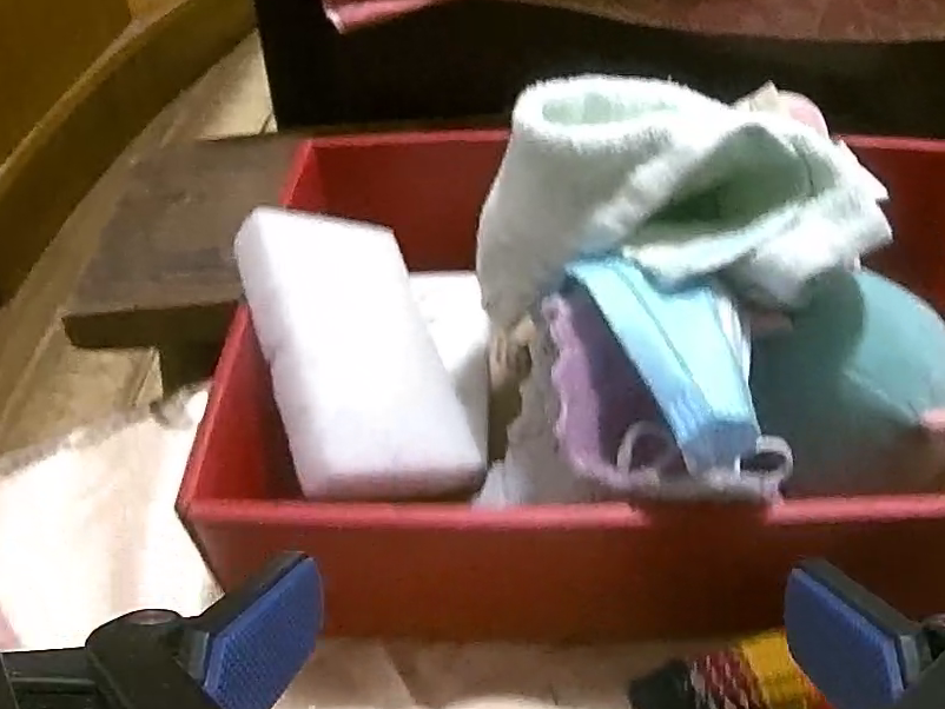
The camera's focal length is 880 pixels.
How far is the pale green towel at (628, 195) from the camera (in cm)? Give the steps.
Physical span: about 12.0 cm
Edge pixels: (484, 206), (873, 177)
Span in pixels = sqrt((873 - 484)^2 + (206 - 177)^2) = 390 px
Depth = focal length * physical span / span in pixels = 880 * 12.0 / 390 = 27.1 cm
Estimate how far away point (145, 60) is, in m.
0.880
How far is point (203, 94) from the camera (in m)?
0.989
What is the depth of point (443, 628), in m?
0.263
